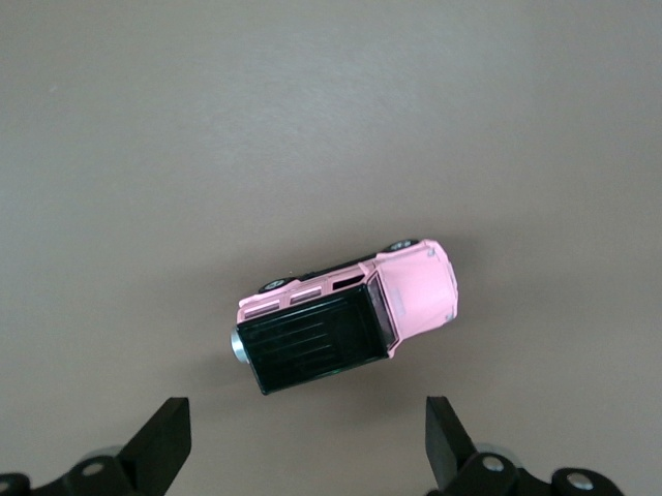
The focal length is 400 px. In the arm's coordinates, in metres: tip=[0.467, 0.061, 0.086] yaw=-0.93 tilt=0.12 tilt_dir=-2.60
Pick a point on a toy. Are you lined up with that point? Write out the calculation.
Toy: pixel (311, 326)
Going straight down, the gripper lands at: (315, 352)
Gap right in the picture ≈ -0.001 m
Gap up in the picture ≈ 0.015 m
Picture right, in the arm's axes = (cos(yaw), sin(yaw)) = (cos(-0.93), sin(-0.93)) = (0.598, -0.802)
Picture up, in the arm's axes = (-sin(yaw), cos(yaw)) = (0.802, 0.598)
Move = gap right × picture right + gap up × picture up = -0.001 × (0.598, -0.802) + 0.015 × (0.802, 0.598) = (0.011, 0.010) m
Target = tip + move = (0.467, 0.061) + (0.011, 0.010) = (0.478, 0.071) m
Distance to move = √(0.011² + 0.010²) = 0.015 m
Lined up (within 0.02 m)? 0.015 < 0.02, so yes
